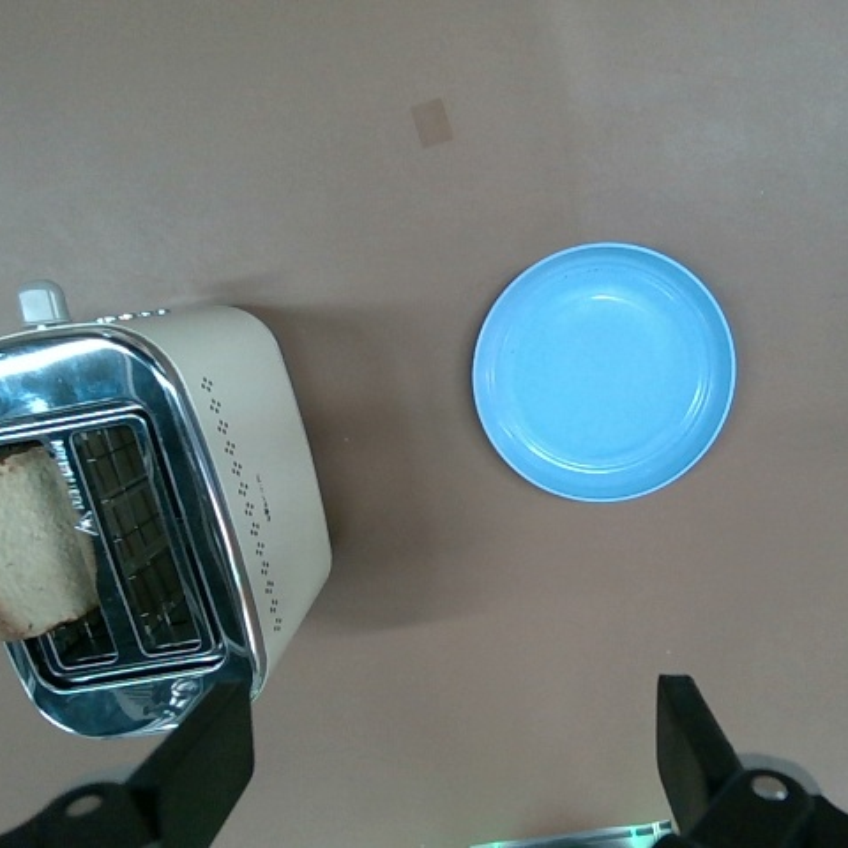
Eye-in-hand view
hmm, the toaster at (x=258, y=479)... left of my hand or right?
left
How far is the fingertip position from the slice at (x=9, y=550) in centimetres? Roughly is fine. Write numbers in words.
thirty-two centimetres
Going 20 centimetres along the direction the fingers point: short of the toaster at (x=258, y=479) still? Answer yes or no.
yes
